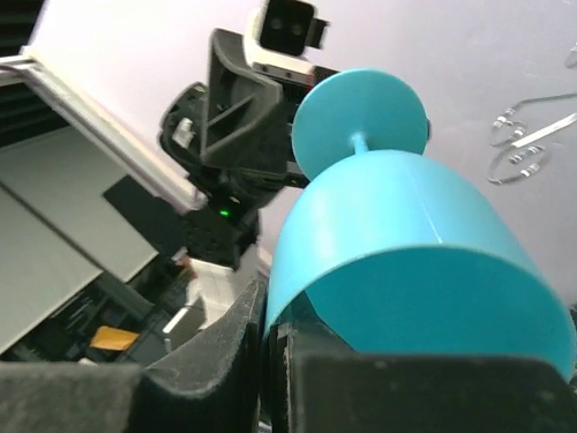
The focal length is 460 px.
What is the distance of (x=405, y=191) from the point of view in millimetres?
118

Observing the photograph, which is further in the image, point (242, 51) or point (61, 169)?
point (61, 169)

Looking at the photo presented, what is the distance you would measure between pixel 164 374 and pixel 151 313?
290.3 cm

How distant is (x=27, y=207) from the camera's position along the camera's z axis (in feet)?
10.23

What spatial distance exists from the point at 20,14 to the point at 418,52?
268.4 centimetres

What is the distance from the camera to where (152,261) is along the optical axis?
3302 mm

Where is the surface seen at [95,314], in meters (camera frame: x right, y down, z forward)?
(-1.232, 0.627, 2.880)

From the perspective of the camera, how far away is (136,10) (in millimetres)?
721

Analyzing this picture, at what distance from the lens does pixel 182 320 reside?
2.947 ft

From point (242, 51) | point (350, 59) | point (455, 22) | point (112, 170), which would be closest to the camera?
point (242, 51)

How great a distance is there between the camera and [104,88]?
79.7cm

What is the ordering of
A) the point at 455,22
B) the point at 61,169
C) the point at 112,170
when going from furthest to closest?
the point at 112,170 > the point at 61,169 > the point at 455,22

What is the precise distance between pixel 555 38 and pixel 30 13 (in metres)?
2.87

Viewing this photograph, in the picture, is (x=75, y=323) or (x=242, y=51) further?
(x=75, y=323)

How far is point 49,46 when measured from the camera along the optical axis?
0.80 meters

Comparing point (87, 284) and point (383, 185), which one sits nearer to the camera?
point (383, 185)

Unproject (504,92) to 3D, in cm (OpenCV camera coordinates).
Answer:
(29.5, -16.8, 61.8)

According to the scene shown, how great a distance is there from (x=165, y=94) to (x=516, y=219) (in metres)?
0.60

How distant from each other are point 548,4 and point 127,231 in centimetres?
322.1

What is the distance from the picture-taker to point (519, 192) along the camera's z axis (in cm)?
66.6

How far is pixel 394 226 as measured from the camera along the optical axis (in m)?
0.10

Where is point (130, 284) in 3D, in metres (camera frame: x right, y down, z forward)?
(-1.072, 0.465, 3.087)

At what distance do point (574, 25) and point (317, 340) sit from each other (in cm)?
64.7
